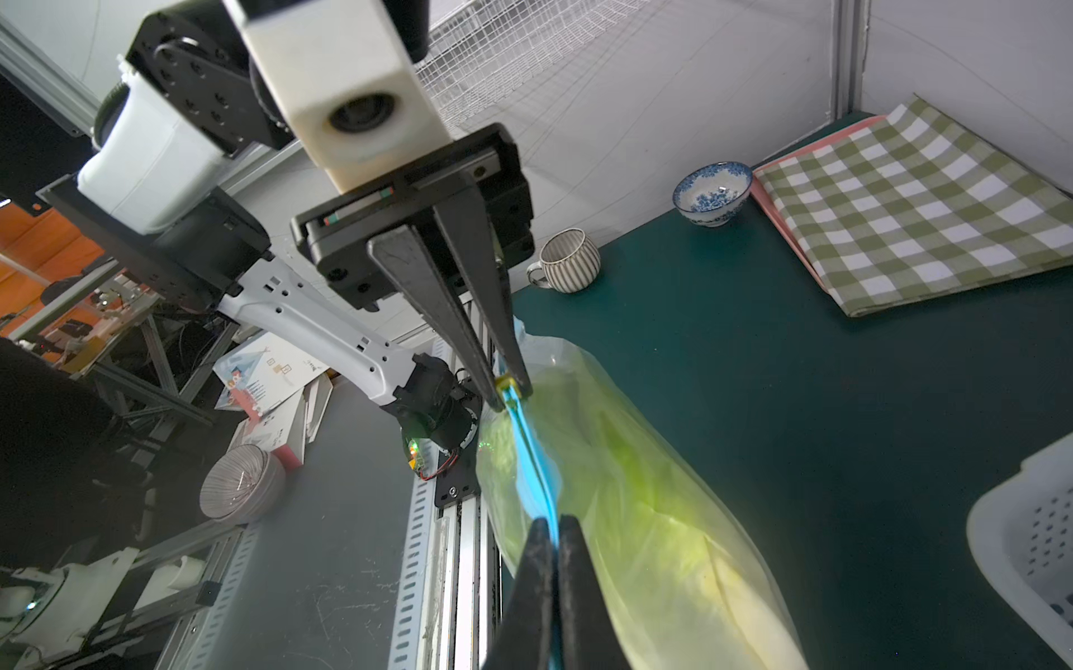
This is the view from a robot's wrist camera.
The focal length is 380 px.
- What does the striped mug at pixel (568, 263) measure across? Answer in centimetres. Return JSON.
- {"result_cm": 11.1}
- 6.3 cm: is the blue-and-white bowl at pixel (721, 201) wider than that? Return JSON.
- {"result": true}
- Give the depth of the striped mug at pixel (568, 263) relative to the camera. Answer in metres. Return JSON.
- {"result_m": 0.636}
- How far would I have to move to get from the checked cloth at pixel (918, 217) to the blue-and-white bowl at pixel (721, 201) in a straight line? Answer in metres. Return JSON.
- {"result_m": 0.246}
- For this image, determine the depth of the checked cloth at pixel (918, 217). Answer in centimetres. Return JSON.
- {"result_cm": 47.5}
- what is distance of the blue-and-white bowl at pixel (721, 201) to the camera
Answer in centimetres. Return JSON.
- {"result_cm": 62.9}
